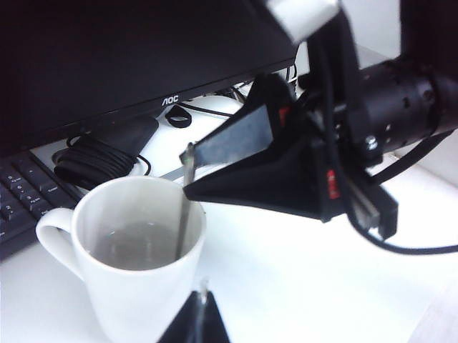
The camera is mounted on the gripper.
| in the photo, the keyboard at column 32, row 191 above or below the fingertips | above |
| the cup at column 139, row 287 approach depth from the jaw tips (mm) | 69 |
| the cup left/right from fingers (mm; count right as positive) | -47 |
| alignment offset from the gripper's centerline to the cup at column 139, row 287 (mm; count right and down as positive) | -47, 72 |
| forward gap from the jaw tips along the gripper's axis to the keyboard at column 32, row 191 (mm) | 205 |
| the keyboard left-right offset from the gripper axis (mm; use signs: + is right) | -191 |
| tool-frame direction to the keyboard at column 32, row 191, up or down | down |
